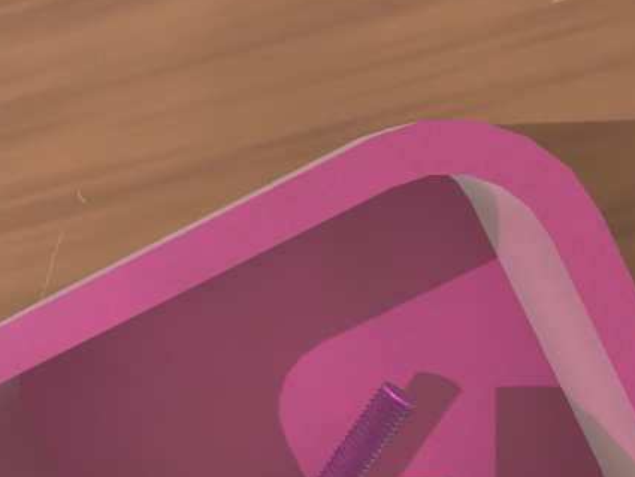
What's the camera depth reading for the bin located at (281, 388) in cm? -> 17.3 cm
Tell me the distance from the viewpoint to point (138, 169). In cm, please. -> 17.1 cm
Along the viewing direction, how far away is point (448, 190) in cm? -> 16.7 cm
Distance between point (245, 99) and the bin located at (281, 388) please
In cm, please. -> 6.0 cm
Please report the distance between the lens and point (572, 3). In cm, please. -> 16.5 cm
Give me the range from the camera to point (401, 26). In cm, please. -> 16.7 cm
Tell me how far into the scene point (245, 99) sits, measured from the camera. In cm, please. -> 16.9 cm
What's the depth of point (109, 20) in this frame in cm? -> 16.8 cm
